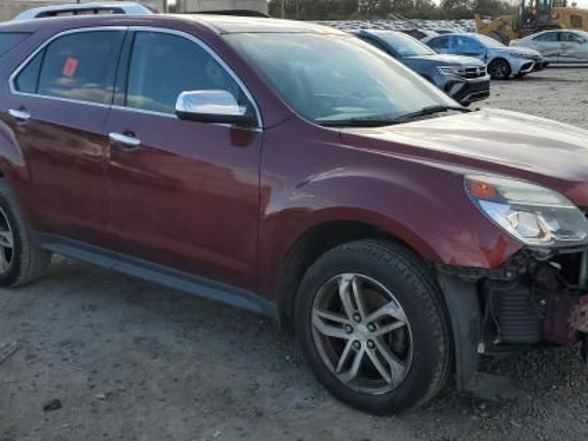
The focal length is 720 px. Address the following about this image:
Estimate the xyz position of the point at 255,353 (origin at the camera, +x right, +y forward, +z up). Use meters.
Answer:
(-0.21, 4.03, -0.74)

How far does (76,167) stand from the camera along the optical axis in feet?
14.3

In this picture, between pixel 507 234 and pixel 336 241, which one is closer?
pixel 507 234

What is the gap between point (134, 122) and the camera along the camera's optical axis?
403 cm

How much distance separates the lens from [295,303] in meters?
3.54

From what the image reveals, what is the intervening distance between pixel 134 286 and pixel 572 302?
10.5 feet

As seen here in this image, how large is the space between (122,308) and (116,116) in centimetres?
131

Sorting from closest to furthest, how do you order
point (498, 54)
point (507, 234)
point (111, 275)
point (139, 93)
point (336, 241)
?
point (507, 234)
point (336, 241)
point (139, 93)
point (111, 275)
point (498, 54)

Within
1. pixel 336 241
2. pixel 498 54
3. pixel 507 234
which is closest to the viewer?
pixel 507 234

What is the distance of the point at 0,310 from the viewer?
4835 mm

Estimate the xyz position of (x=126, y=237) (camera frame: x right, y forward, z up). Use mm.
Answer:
(-954, 4191, -96)

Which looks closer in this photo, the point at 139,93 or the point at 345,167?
the point at 345,167

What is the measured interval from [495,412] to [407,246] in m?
0.91

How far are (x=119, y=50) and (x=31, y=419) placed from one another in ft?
6.87

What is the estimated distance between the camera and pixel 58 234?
468 centimetres

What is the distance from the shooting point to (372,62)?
441 cm

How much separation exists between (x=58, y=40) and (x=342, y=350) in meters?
2.73

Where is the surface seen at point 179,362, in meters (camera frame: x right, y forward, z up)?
(-0.62, 3.96, -0.77)

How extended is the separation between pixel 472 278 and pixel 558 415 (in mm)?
908

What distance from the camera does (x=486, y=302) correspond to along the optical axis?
3.00 m

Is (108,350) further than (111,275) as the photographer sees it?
No

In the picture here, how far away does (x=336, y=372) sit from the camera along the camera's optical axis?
3.41 m

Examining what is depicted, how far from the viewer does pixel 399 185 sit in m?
3.07
